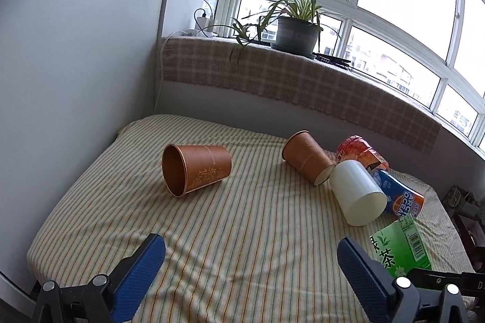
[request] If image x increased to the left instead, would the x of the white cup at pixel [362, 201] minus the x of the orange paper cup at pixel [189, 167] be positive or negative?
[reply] negative
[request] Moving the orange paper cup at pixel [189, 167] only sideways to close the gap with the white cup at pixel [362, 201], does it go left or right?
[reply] right
